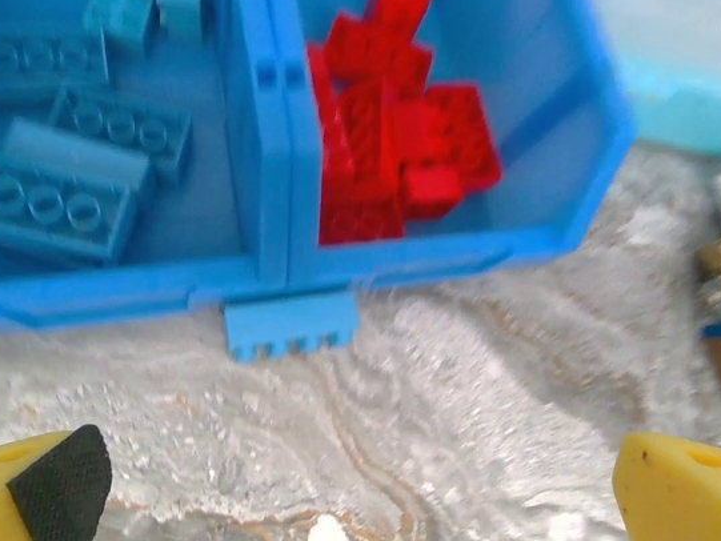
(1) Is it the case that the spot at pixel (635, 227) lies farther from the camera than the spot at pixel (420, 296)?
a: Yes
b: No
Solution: a
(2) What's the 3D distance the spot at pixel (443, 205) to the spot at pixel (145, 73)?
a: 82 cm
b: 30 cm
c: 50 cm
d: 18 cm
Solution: d
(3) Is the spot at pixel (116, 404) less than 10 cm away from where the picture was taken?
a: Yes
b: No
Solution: b
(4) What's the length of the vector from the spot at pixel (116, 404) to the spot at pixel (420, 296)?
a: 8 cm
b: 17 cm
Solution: b
